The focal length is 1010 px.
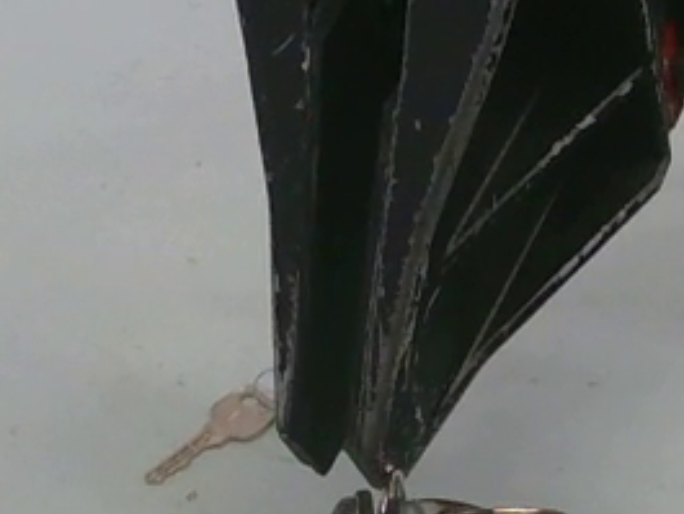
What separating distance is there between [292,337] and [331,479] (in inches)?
7.33

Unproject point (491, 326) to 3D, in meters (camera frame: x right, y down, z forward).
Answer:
(0.025, 0.012, 0.166)

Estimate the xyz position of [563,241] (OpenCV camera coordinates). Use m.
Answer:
(0.039, -0.003, 0.178)

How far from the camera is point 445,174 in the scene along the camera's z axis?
0.476 feet

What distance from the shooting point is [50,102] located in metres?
0.59

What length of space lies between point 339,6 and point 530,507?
0.20 meters

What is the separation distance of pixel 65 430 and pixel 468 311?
25.9cm

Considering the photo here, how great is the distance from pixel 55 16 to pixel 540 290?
57.5 cm

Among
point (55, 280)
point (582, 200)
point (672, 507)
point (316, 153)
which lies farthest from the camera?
point (55, 280)

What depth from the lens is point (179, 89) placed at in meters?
0.57

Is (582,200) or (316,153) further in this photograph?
(582,200)

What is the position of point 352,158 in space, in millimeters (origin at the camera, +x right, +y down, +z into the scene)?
(2, -15, 164)

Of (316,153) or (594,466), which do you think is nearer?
(316,153)

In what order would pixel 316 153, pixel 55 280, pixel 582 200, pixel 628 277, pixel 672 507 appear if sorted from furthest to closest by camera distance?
pixel 55 280
pixel 628 277
pixel 672 507
pixel 582 200
pixel 316 153

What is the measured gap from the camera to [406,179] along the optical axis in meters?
0.15

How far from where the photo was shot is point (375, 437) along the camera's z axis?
0.15 m

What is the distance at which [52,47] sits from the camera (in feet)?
2.12

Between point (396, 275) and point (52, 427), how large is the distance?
0.27 meters

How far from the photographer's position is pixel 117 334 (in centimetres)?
42.0

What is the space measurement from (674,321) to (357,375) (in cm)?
23.1

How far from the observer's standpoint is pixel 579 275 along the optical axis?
1.293ft

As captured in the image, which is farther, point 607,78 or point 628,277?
point 628,277

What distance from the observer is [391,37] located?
0.17 metres
